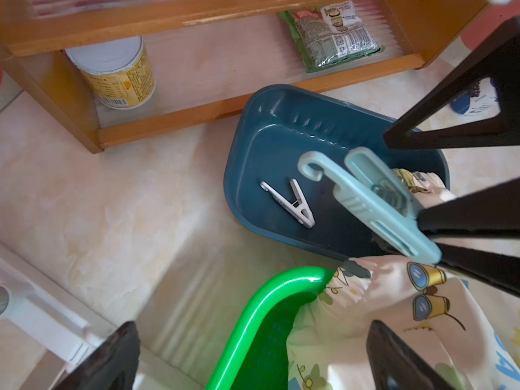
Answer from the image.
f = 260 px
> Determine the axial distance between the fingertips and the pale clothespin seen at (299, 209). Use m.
Approx. 0.206 meters.
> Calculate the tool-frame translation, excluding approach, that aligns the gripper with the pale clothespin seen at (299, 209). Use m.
0.055 meters right; 0.077 meters down.
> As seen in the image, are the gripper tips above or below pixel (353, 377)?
Above.
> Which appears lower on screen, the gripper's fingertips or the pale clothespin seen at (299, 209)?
The gripper's fingertips.
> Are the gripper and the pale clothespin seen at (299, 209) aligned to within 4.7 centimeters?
Nope.
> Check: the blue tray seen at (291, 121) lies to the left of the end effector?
Nope.
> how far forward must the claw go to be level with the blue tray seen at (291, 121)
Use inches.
About 11.0 inches.
